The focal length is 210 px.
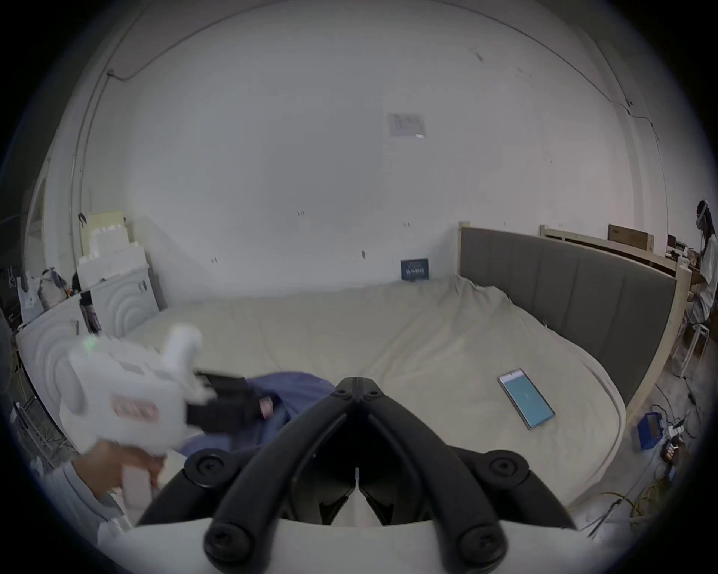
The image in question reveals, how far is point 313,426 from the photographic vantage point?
65mm

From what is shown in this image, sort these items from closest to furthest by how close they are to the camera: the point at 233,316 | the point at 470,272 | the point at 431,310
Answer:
1. the point at 431,310
2. the point at 233,316
3. the point at 470,272

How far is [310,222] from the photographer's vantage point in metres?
1.170

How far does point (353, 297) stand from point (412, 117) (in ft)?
3.756

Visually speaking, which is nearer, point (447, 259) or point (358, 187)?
point (358, 187)

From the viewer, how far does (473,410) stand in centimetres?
35.5

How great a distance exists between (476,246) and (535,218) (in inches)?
33.89

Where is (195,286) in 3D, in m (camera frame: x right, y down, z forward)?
(-1.168, -0.005, 1.231)

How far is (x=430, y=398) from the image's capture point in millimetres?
410

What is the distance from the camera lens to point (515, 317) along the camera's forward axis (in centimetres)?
59.5

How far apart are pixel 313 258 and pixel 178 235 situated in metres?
1.030

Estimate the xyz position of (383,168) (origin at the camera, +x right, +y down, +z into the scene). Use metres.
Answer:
(0.140, -0.689, 1.102)

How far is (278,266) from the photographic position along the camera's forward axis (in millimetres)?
1230

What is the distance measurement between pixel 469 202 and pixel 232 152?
1.532 metres

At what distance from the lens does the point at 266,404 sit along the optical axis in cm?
20.2

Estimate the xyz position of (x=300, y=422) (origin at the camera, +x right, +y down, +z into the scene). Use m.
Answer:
(-0.022, 0.051, 0.067)

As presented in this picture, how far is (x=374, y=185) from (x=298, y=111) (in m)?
0.677

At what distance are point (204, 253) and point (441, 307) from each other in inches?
56.71

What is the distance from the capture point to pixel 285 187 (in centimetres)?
109.9

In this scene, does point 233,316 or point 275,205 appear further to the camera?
point 275,205

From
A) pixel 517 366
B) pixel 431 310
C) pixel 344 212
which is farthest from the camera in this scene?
pixel 344 212

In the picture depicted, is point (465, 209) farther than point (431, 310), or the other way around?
point (465, 209)

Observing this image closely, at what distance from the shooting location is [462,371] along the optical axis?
46.5cm
